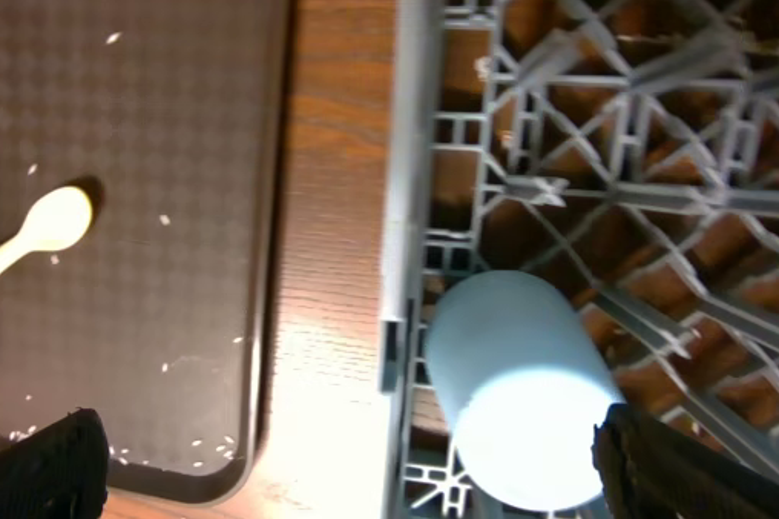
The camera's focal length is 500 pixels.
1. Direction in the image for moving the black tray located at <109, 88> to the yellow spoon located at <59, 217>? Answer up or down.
down
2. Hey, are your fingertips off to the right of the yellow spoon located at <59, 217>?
yes
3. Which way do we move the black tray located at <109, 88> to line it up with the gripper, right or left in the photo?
right
